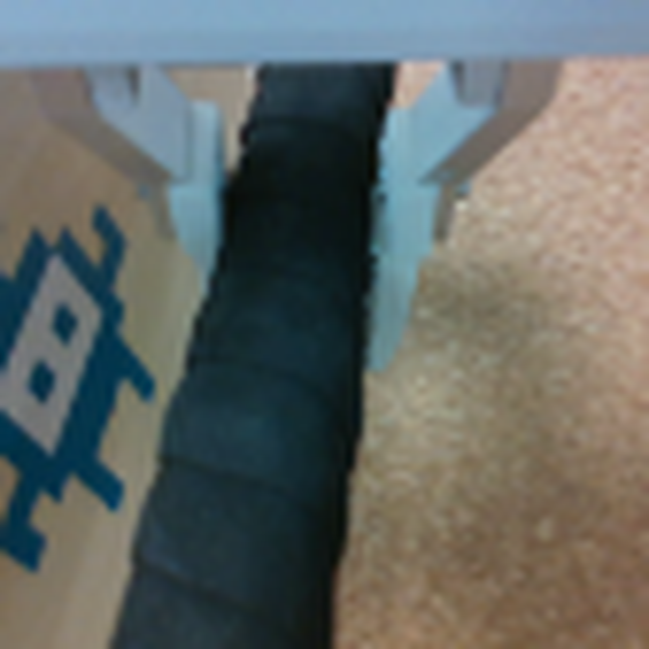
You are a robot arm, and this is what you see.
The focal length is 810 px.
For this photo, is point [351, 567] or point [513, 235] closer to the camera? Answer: Point [351, 567].
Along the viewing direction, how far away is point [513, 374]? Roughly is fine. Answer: 286 millimetres.
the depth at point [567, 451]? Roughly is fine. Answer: 264 millimetres.
